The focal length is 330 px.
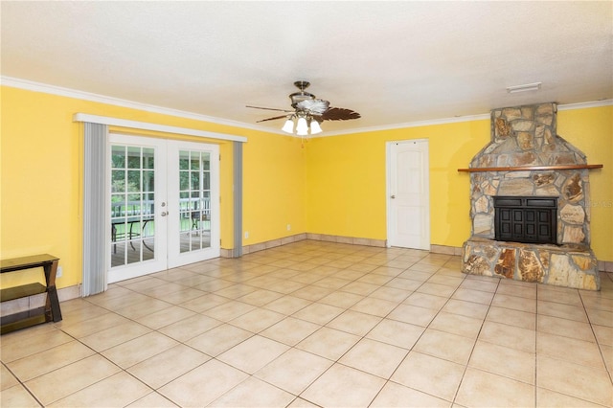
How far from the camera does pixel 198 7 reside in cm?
219

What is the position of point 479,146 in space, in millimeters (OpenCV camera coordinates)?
(2983, -1000, 5633)

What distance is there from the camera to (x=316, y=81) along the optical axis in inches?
146

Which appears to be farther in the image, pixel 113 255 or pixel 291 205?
pixel 291 205

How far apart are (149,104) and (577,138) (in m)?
6.30

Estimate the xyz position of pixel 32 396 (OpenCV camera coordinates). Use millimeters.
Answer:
(-1789, 1259, 2129)

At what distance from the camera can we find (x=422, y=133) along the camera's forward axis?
620 centimetres

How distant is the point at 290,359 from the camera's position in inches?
101

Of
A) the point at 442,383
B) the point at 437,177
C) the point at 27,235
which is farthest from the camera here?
the point at 437,177

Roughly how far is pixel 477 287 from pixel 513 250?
34.3 inches

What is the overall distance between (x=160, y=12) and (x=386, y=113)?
13.0 feet

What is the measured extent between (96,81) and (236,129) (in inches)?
103

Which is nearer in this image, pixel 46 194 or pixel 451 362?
pixel 451 362

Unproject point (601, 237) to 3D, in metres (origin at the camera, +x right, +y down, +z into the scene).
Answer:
(4.37, 0.49, 4.84)

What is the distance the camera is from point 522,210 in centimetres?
503

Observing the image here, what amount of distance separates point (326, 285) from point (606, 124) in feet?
15.3

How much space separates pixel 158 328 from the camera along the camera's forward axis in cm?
313

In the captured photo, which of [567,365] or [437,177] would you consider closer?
[567,365]

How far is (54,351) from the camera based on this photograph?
106 inches

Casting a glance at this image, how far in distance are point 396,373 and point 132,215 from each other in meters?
4.16

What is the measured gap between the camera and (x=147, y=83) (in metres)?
3.74

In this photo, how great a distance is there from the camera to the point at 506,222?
5.13 metres

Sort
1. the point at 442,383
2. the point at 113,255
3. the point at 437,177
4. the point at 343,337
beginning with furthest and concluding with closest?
the point at 437,177
the point at 113,255
the point at 343,337
the point at 442,383
